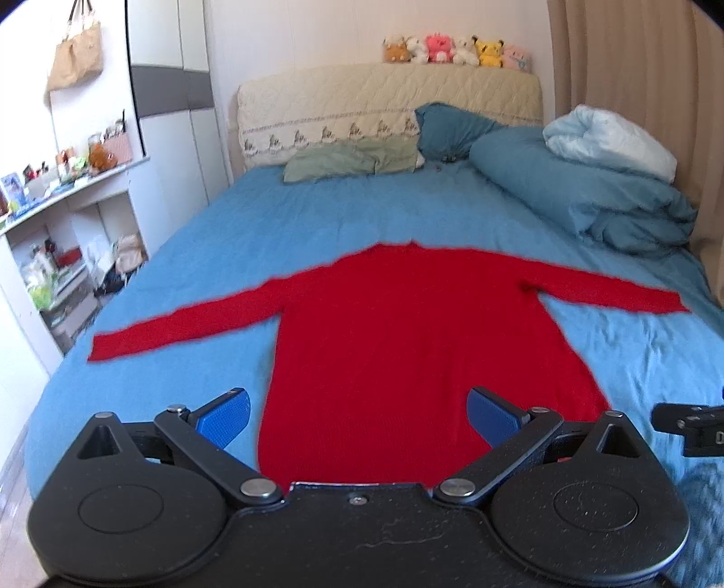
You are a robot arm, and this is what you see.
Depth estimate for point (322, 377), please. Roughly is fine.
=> I'd estimate 39cm.
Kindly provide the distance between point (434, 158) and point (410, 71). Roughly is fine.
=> Looks like 57cm.
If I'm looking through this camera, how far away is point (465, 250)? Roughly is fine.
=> Approximately 71cm.
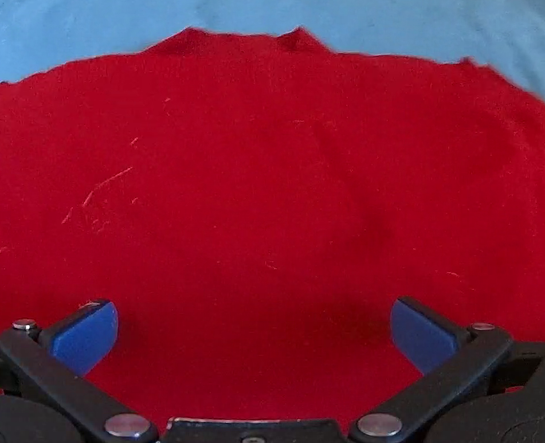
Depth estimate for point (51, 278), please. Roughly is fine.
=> I'd estimate 16cm.
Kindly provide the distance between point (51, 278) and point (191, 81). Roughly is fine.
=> Looks like 14cm.
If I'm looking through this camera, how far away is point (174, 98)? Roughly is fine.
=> Approximately 23cm.
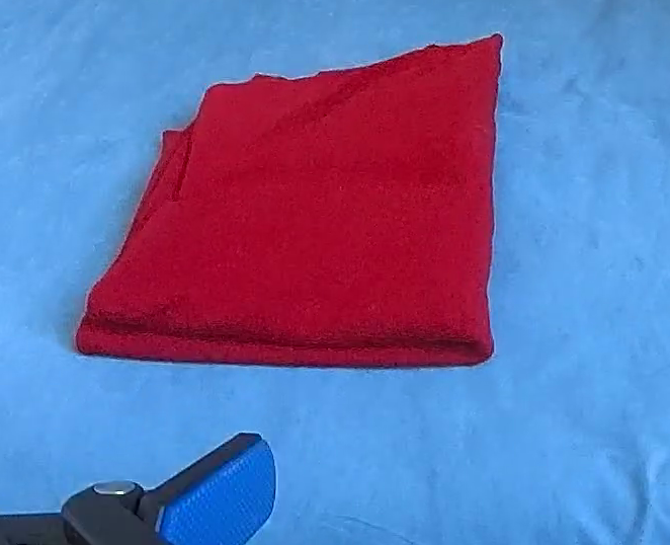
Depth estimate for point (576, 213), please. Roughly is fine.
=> I'd estimate 44cm.
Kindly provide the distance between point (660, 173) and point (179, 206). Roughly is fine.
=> Looks like 31cm.
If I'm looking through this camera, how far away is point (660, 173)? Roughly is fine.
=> Approximately 46cm.
